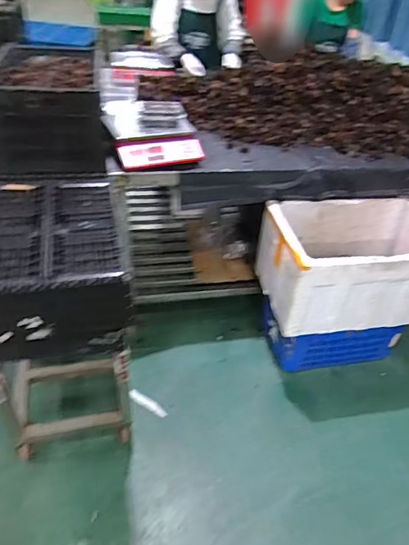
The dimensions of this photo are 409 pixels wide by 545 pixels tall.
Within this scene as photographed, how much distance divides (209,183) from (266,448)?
100.6 centimetres

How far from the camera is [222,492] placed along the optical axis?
1469mm

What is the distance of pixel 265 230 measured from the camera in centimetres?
178.4

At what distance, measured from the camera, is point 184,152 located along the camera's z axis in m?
1.650

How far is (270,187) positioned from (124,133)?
1.900 feet

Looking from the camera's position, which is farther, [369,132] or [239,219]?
[239,219]

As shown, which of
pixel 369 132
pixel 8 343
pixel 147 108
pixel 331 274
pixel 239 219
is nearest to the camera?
pixel 8 343

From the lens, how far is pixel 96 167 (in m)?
1.654

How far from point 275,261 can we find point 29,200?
86.2cm

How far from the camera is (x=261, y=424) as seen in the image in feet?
5.536

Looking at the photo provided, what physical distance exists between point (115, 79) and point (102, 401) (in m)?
1.499

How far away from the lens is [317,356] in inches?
70.20

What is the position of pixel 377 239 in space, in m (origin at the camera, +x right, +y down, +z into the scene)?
(0.765, -0.144, 1.976)

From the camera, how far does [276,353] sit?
76.96 inches

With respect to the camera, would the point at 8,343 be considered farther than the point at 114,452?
No

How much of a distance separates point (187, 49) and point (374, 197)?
1.239 m

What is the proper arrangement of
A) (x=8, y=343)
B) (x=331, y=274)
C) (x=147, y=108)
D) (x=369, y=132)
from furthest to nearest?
1. (x=369, y=132)
2. (x=147, y=108)
3. (x=331, y=274)
4. (x=8, y=343)

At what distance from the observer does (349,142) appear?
1844mm

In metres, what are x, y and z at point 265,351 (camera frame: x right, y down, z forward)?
(0.263, 0.343, 1.931)

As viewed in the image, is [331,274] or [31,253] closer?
[31,253]

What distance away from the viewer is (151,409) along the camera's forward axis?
5.657 feet

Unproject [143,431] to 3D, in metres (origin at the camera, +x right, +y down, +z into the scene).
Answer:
(-0.223, 0.591, 1.676)

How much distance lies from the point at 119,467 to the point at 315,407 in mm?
833
